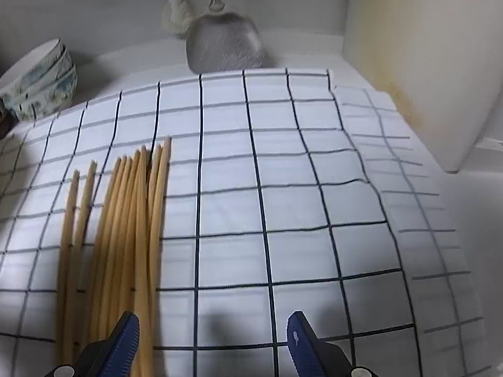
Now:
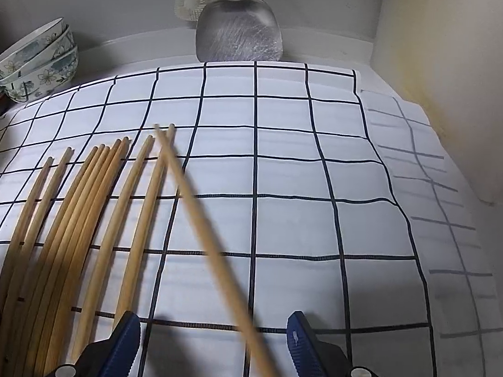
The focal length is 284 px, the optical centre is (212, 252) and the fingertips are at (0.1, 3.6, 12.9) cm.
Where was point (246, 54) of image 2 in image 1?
[232, 61]
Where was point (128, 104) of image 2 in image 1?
[138, 117]
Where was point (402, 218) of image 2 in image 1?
[374, 193]
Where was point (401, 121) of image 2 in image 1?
[371, 111]
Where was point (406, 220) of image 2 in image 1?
[377, 194]
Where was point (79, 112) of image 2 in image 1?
[93, 128]
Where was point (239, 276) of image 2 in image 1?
[255, 249]
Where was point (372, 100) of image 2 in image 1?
[345, 95]
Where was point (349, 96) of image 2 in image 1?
[325, 94]
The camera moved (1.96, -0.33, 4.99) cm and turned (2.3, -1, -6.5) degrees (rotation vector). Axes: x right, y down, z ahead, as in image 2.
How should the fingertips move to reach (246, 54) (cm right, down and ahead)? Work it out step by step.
Match in image 1: (232, 61)
Lens distortion: too large to triangulate
Depth ≈ 24.0 cm
Right of the camera ≈ 3.5 cm
Down from the camera ≈ -20.5 cm
Offset = (right, down, depth) − fingertips = (3.5, -20.5, 24.0) − (0.1, 3.6, 12.9) = (3.4, -24.1, 11.1) cm
Between the fingers? no
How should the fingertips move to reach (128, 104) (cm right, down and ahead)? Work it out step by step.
Match in image 1: (138, 117)
Lens distortion: too large to triangulate
Depth ≈ 23.0 cm
Right of the camera ≈ -7.9 cm
Down from the camera ≈ -13.8 cm
Offset = (right, down, depth) − fingertips = (-7.9, -13.8, 23.0) − (0.1, 3.6, 12.9) = (-8.0, -17.4, 10.1) cm
Between the fingers? no
